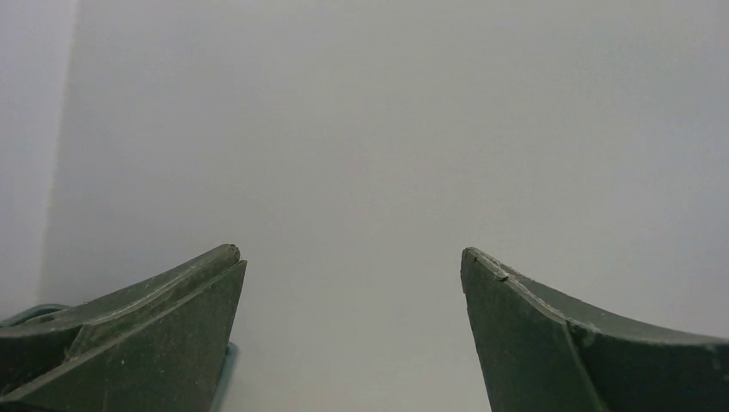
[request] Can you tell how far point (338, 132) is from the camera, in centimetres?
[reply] 47.7 centimetres.
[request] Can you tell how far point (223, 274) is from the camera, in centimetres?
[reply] 12.9 centimetres.
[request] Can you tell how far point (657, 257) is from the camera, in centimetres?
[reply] 51.8 centimetres.
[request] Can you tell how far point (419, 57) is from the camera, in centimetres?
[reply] 45.5 centimetres.
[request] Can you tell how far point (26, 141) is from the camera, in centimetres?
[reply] 44.2 centimetres.
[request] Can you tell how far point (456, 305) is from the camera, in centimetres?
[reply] 55.5 centimetres.
